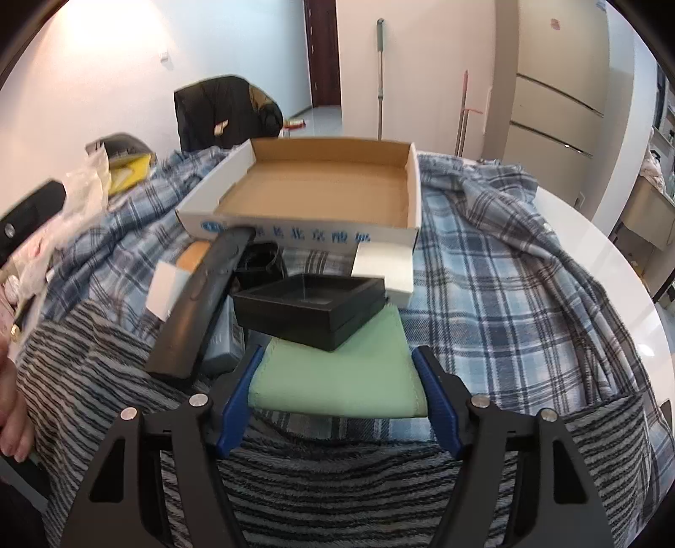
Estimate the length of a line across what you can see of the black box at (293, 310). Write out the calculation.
True size ≈ 7.9 cm
Edge pixels: (233, 306), (374, 316)
Size in pixels = √((374 - 233)² + (316 - 306)²) = 141 px
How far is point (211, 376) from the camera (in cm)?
14.8
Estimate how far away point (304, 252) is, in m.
0.24
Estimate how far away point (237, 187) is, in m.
0.32
